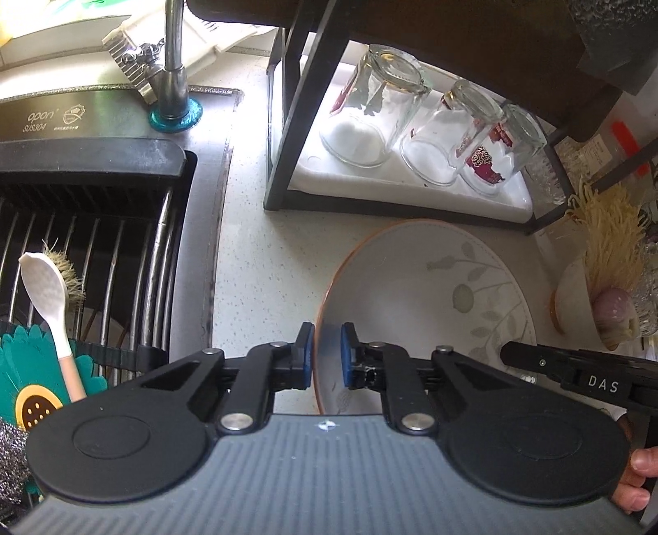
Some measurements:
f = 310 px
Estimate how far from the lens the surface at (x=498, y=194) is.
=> 26.8 cm.
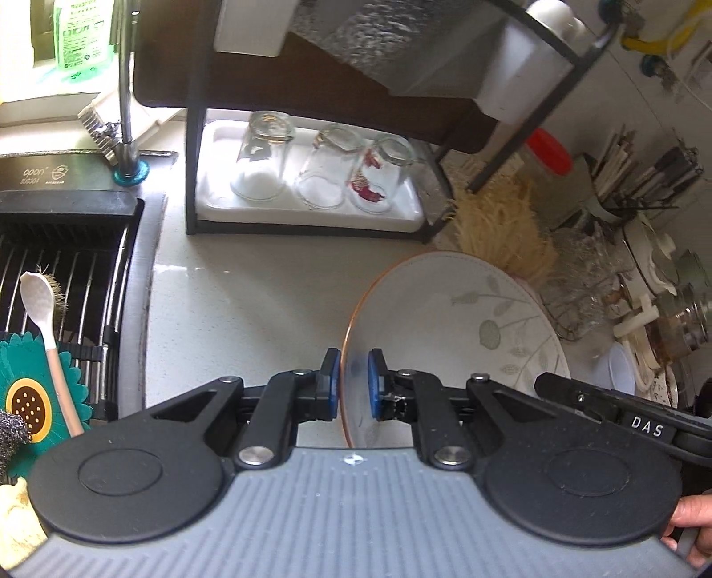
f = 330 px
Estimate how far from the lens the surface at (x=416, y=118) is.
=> 32.9 cm.
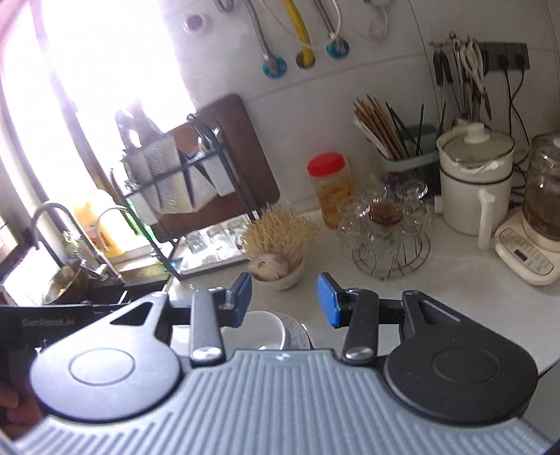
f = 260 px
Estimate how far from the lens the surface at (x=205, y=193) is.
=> 57.0 cm.
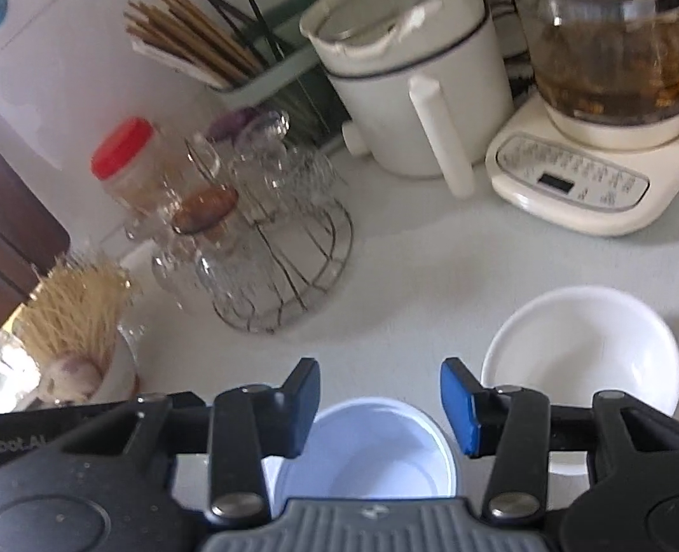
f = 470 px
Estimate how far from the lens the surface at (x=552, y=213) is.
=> 32.6 cm.
